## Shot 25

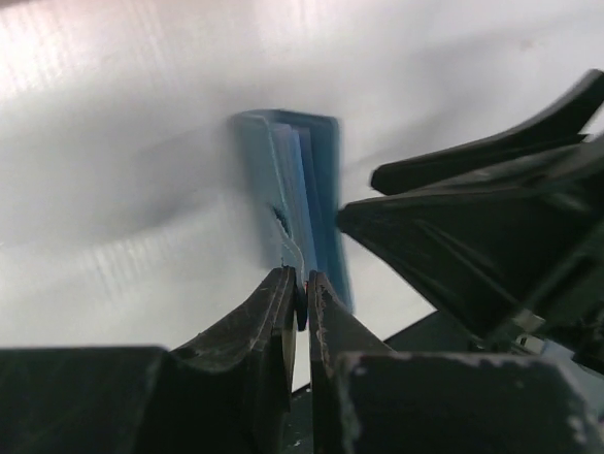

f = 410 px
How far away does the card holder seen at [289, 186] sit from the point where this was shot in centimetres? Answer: 17.9 cm
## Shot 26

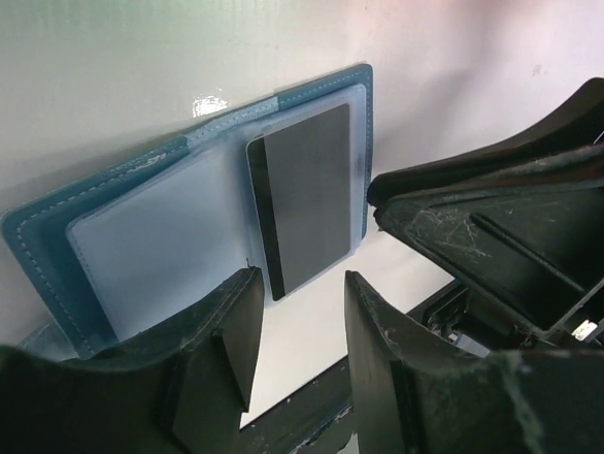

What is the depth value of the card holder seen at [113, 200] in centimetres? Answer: 12.1 cm
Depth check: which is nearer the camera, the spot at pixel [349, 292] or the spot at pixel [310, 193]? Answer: The spot at pixel [349, 292]
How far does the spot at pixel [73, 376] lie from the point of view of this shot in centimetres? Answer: 4.1 cm
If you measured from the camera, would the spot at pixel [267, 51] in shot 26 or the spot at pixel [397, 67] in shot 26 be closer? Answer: The spot at pixel [267, 51] in shot 26
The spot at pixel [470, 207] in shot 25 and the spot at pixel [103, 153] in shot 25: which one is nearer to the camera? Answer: The spot at pixel [470, 207] in shot 25
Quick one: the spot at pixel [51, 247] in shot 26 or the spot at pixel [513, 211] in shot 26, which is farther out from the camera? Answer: The spot at pixel [513, 211] in shot 26
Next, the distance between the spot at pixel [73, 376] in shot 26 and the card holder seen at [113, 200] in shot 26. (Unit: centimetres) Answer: 8.9 cm
